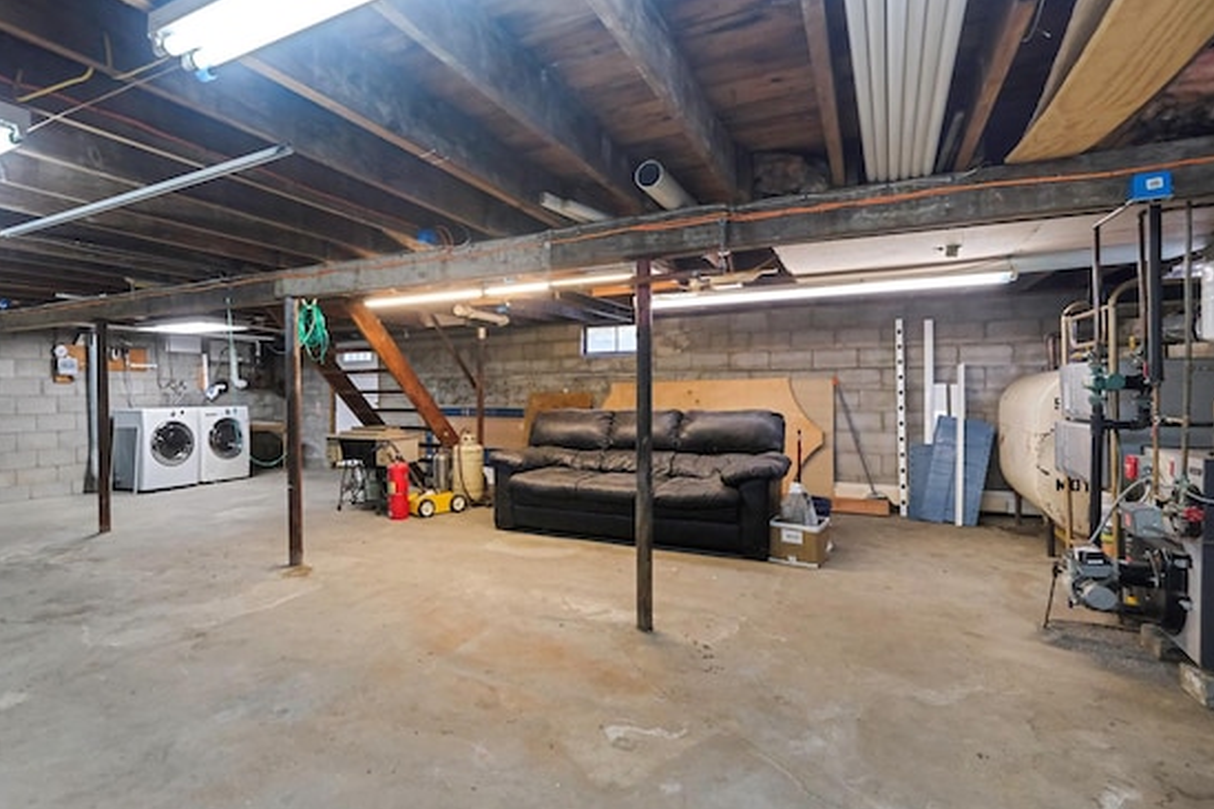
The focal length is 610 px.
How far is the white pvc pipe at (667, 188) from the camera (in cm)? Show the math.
Endpoints: (641, 161), (685, 208)
Real size ≈ 27.8 cm
Size in pixels = sqrt((685 - 641)^2 + (208 - 161)^2) = 64 px
Distance = focal length * real size / size in pixels = 610 * 27.8 / 64 = 265.0 cm
